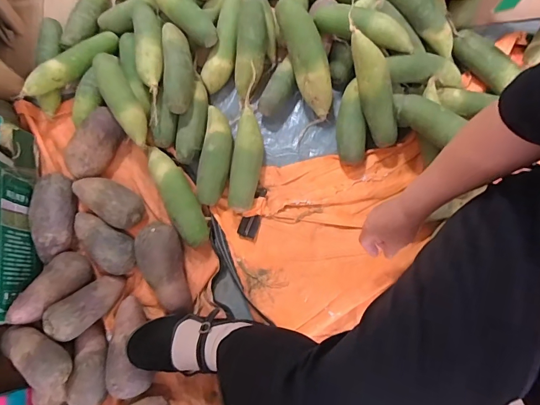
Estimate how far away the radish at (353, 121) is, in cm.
74.7
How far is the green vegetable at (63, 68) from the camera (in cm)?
78.4
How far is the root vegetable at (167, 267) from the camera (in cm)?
67.2
